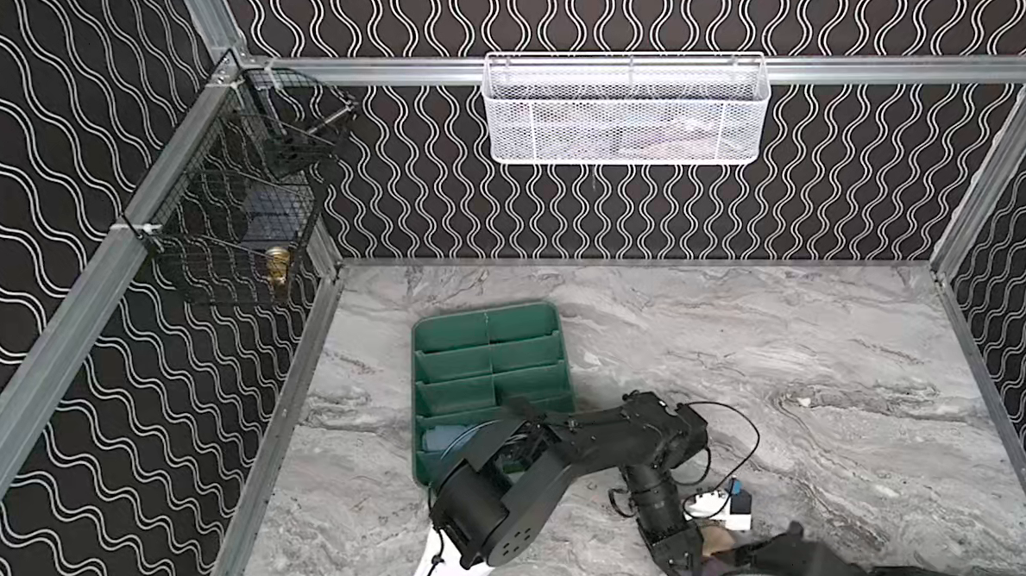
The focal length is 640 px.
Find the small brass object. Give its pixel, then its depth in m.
(276, 258), 0.831 m
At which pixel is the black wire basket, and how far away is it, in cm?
(240, 208), 93.9 cm
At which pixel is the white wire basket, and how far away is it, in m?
(535, 116), 0.874 m
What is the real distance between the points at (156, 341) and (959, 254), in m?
1.30
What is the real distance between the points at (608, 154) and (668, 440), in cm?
43.2
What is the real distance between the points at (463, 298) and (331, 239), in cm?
29.1
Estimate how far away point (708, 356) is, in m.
1.10
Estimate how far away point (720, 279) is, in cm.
120.9
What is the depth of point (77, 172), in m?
0.67
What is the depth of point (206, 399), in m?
0.90
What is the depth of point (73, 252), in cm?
66.5
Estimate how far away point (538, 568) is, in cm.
87.3
